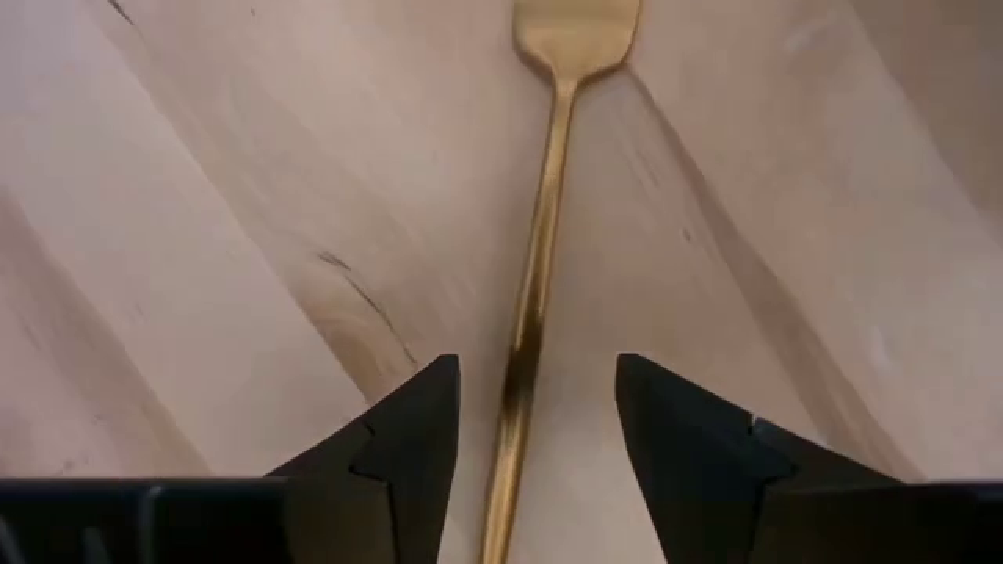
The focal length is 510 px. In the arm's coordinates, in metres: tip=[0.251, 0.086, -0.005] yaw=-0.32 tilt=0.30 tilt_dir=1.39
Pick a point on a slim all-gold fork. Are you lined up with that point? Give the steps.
Slim all-gold fork: pixel (541, 235)
Spot straight below the gripper: (545, 362)
Error right in the picture ≈ -0.001 m
Error up in the picture ≈ 0.029 m
Picture right, in the arm's axes = (cos(yaw), sin(yaw)) = (cos(-0.32), sin(-0.32)) = (0.949, -0.315)
Picture up, in the arm's axes = (-sin(yaw), cos(yaw)) = (0.315, 0.949)
Move = error right · picture right + error up · picture up = -0.001 · (0.949, -0.315) + 0.029 · (0.315, 0.949) = (0.008, 0.028) m
Target = tip + move = (0.251, 0.086) + (0.008, 0.028) = (0.259, 0.114) m
Distance to move = √(0.008² + 0.028²) = 0.029 m
Lined up (within 0.02 m)? 0.029 ≥ 0.02, so no
